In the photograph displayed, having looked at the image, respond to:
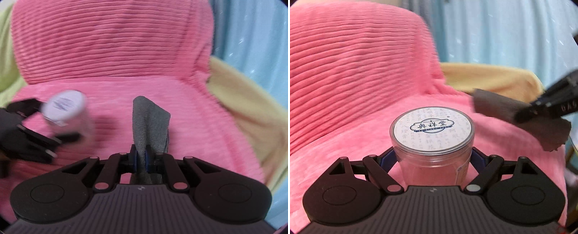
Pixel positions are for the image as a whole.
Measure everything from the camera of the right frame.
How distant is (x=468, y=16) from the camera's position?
1.738 feet

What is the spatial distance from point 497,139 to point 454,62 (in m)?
0.523

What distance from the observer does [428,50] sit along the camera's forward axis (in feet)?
1.863

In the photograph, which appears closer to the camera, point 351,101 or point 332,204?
point 332,204

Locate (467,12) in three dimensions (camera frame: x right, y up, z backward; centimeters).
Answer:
(16.6, 55.3, -52.0)

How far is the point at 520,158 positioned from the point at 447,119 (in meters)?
0.079

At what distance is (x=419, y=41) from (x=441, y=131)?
551mm

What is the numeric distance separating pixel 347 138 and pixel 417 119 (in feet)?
0.826

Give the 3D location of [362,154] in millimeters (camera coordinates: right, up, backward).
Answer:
(-144, -69, -241)

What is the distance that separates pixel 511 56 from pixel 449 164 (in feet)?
2.255

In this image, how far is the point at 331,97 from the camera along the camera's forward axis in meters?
0.277

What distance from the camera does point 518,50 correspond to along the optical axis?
1.715 ft

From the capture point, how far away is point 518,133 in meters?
0.288

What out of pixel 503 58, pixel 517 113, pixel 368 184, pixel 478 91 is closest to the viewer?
pixel 368 184

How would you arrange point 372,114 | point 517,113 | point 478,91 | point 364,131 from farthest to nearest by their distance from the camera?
point 372,114 > point 364,131 > point 478,91 > point 517,113

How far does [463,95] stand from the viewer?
0.532m

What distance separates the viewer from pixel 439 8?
0.556 meters

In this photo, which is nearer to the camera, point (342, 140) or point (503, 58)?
point (342, 140)

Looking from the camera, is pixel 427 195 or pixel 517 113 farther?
pixel 517 113

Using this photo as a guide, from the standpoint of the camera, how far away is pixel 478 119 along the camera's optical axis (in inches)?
14.52

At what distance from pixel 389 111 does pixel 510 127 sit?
367mm

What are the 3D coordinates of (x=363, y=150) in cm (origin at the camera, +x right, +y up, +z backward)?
(-14.9, -6.3, -25.2)

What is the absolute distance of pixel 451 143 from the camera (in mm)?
110
